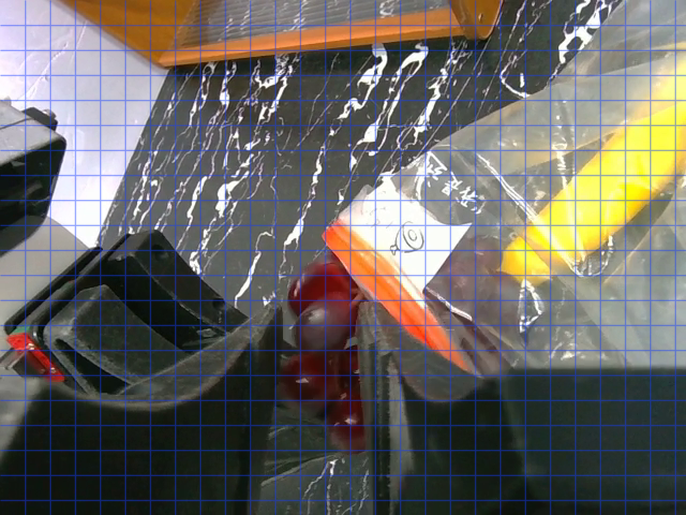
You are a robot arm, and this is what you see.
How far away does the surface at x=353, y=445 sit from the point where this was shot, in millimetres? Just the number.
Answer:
161
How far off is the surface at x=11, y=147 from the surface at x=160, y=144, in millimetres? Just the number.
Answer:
504
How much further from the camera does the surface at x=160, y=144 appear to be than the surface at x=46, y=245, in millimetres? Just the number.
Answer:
424
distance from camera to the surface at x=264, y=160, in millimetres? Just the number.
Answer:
439
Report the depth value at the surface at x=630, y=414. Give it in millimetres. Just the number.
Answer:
32
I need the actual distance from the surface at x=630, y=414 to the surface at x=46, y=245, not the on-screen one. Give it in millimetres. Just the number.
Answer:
178
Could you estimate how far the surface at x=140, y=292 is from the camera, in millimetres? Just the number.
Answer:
159
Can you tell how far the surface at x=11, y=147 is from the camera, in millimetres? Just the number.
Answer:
116
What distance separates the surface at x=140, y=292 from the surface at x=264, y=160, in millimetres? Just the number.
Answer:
303
